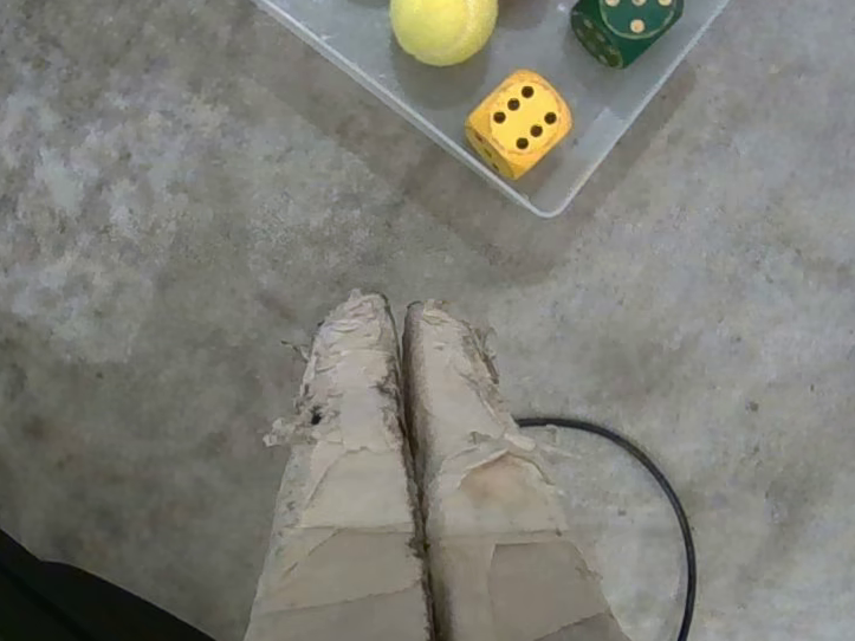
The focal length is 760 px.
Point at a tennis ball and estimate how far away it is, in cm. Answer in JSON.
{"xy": [442, 7], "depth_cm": 44.8}
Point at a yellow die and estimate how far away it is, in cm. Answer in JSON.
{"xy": [518, 123], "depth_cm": 45.9}
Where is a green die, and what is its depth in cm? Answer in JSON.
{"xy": [628, 10], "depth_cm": 44.7}
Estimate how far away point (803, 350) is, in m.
0.518
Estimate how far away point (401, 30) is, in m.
0.466
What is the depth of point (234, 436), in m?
0.549
